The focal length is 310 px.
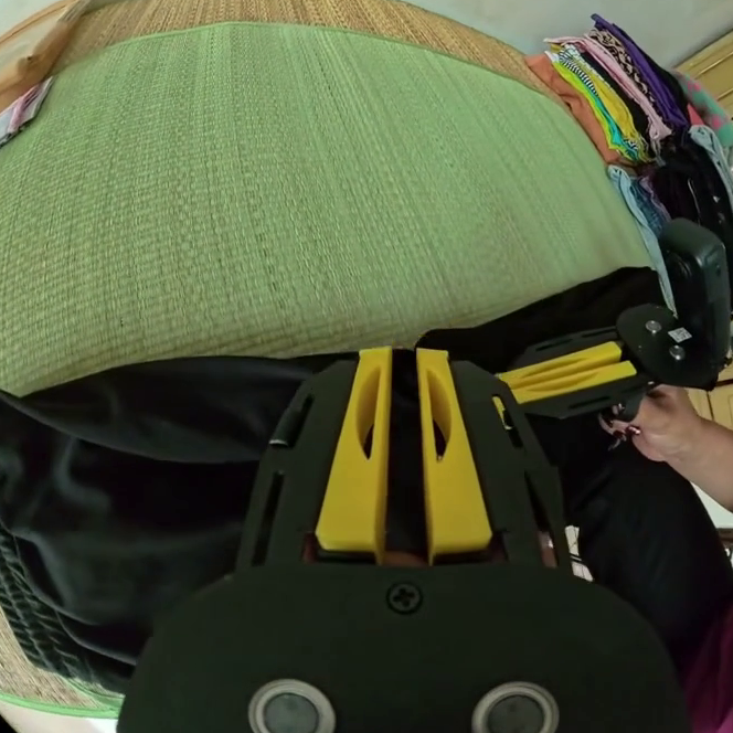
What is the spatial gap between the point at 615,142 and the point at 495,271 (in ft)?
3.580

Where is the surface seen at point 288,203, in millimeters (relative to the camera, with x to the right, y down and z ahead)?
(-105, -208, 367)

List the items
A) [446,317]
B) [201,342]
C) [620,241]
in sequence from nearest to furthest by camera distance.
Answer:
[201,342] → [446,317] → [620,241]

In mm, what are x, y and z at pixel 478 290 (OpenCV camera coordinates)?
(166, -114, 439)

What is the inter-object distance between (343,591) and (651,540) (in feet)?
2.163

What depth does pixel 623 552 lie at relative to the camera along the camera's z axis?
0.382 m

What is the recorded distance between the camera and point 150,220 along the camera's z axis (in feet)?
1.011

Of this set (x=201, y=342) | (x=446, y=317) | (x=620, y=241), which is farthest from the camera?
(x=620, y=241)

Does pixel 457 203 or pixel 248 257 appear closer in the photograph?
pixel 248 257

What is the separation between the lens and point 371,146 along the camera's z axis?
0.430m

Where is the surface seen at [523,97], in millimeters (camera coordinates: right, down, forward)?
(476, -877, 693)

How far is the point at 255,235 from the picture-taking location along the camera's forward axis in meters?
0.347

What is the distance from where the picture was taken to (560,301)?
1.597 feet

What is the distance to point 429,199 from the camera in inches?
17.48

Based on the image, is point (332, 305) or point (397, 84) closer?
point (332, 305)

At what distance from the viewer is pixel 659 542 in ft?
1.126

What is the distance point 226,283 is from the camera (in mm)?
329

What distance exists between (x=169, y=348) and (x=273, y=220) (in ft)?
0.635

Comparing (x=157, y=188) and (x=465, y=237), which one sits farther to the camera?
(x=465, y=237)

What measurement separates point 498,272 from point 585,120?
1.125 meters

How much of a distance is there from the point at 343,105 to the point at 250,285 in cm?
38.2

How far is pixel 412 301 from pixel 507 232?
10.28 inches

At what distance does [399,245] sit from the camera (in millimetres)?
408
